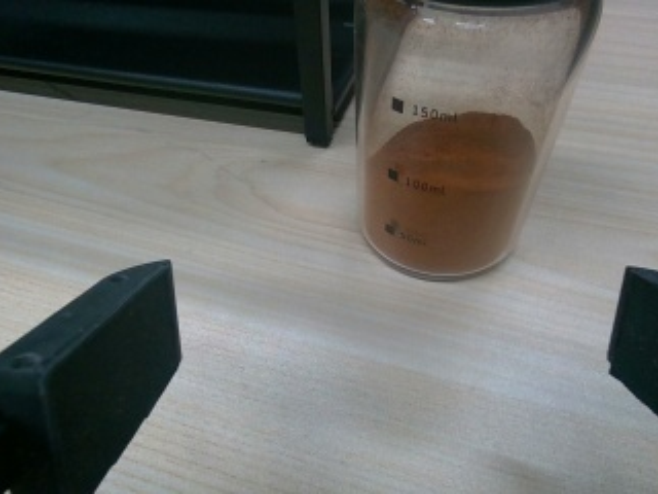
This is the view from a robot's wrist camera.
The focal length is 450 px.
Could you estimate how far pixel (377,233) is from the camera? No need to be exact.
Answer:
It's about 20 centimeters away.
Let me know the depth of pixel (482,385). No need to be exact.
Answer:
Depth: 17 centimeters.
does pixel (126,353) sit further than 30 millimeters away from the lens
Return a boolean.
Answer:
true
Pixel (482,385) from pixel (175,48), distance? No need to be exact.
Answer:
roughly 30 centimeters
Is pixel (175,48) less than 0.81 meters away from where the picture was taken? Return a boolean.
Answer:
true
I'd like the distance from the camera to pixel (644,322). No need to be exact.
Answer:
I'd estimate 8 centimeters.
